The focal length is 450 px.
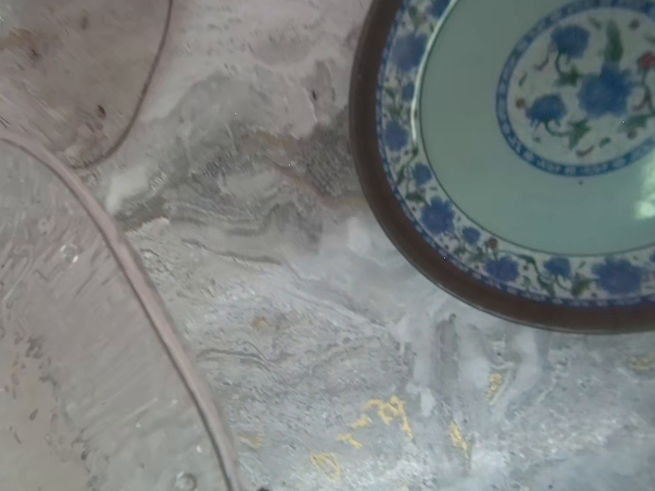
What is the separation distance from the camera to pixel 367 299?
208 mm

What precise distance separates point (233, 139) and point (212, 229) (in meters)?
0.045

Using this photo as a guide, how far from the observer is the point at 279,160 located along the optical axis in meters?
0.212

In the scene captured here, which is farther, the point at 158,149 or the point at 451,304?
the point at 158,149

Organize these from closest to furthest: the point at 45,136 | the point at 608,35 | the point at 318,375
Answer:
the point at 608,35
the point at 318,375
the point at 45,136

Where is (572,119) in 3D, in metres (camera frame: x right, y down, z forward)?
(0.082, -0.040, 0.176)

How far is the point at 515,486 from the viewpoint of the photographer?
7.89 inches

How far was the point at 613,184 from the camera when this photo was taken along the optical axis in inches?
6.89

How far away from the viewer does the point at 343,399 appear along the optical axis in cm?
21.8

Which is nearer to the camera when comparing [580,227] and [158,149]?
[580,227]

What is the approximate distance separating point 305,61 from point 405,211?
7.7 centimetres

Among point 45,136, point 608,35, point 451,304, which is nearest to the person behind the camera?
point 608,35

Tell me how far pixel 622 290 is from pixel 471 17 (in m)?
0.104

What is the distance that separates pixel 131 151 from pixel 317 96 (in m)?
0.109

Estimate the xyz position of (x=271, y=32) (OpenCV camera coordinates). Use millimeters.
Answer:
(-27, -91, 206)

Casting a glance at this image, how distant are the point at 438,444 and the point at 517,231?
0.093 metres

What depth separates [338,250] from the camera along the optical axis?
209 millimetres

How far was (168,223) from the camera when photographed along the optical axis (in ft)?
0.768

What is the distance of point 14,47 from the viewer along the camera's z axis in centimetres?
25.1

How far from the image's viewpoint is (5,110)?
0.260 meters

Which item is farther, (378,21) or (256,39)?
(256,39)

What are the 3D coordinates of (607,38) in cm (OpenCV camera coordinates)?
(8.9, -6.3, 17.0)
